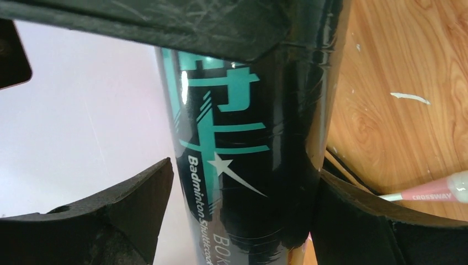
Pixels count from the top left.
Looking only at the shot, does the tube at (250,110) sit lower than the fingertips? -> no
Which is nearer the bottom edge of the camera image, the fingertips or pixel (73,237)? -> pixel (73,237)
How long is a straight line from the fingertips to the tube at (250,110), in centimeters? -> 8.6 cm
